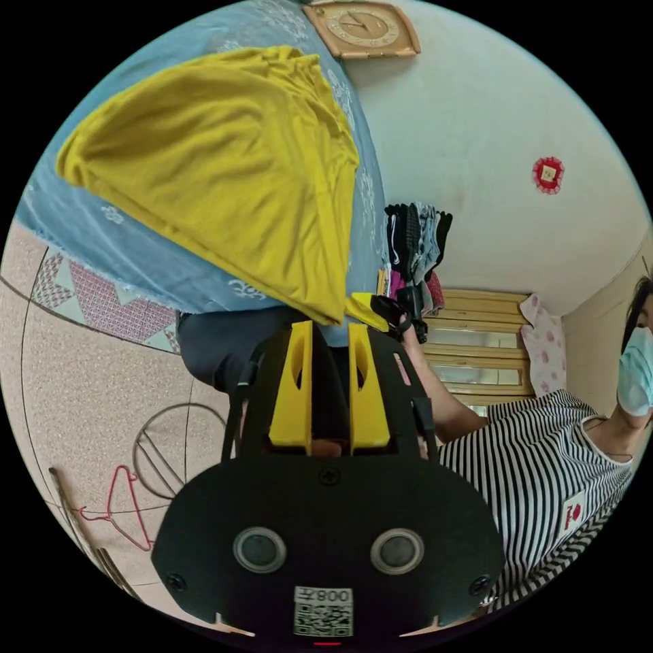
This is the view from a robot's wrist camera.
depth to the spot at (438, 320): 185 centimetres
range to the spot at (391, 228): 101 centimetres
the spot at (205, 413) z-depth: 69 centimetres
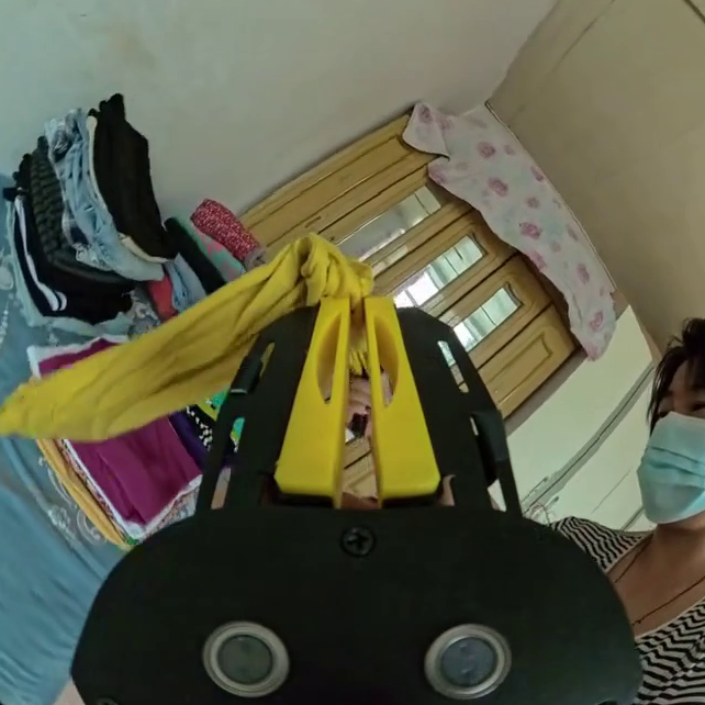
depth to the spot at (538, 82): 151 centimetres
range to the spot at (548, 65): 133 centimetres
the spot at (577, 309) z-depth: 162 centimetres
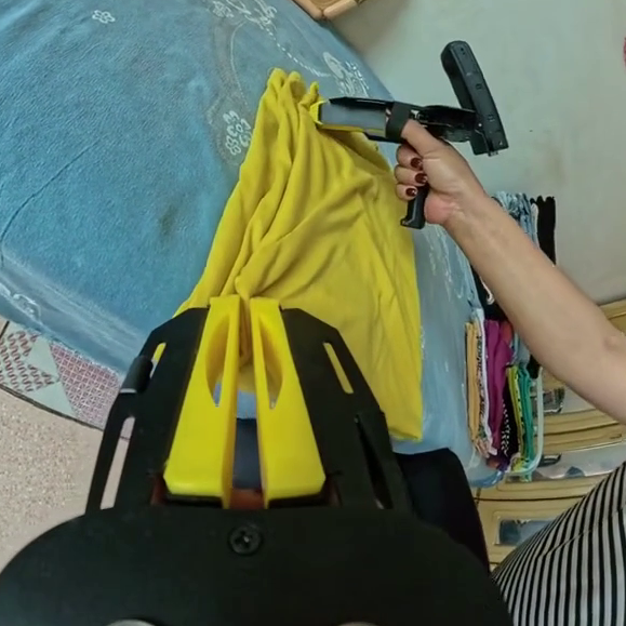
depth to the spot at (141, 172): 18 centimetres
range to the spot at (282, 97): 33 centimetres
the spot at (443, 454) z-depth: 58 centimetres
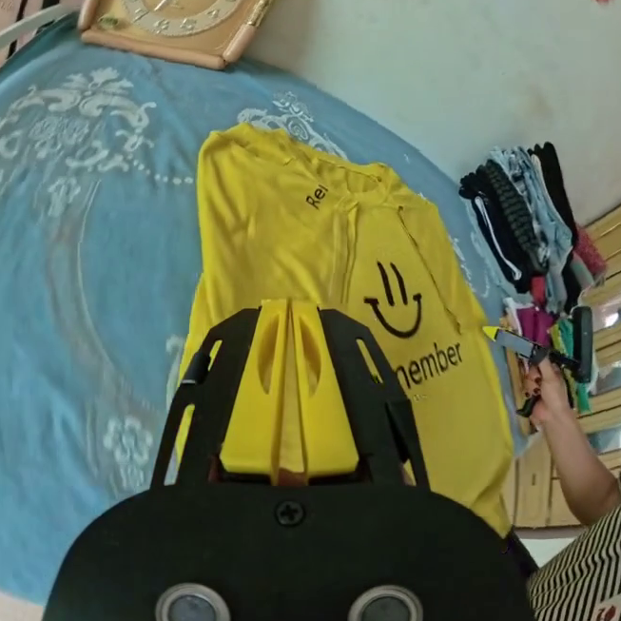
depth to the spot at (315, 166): 45 centimetres
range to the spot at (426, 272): 52 centimetres
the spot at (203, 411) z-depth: 7 centimetres
